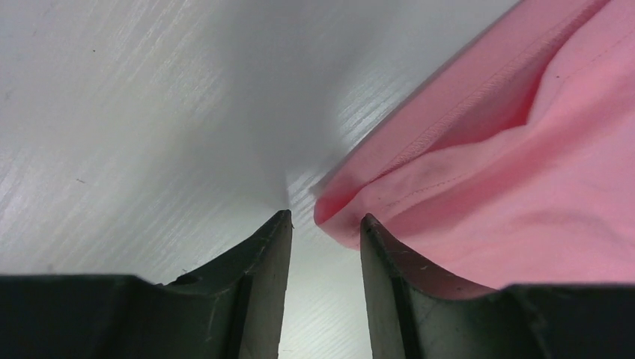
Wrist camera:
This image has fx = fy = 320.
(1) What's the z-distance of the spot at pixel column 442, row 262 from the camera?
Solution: I'd estimate 0.184 m.
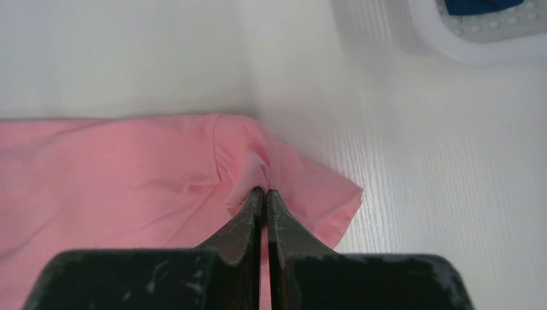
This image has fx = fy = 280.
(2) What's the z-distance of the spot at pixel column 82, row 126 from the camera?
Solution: I'd estimate 0.276 m.
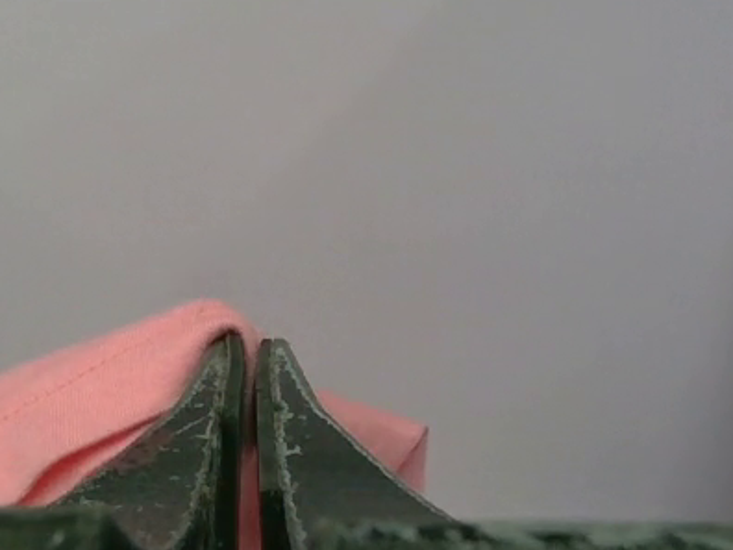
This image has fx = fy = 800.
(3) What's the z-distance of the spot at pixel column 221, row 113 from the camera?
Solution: I'd estimate 0.700 m.
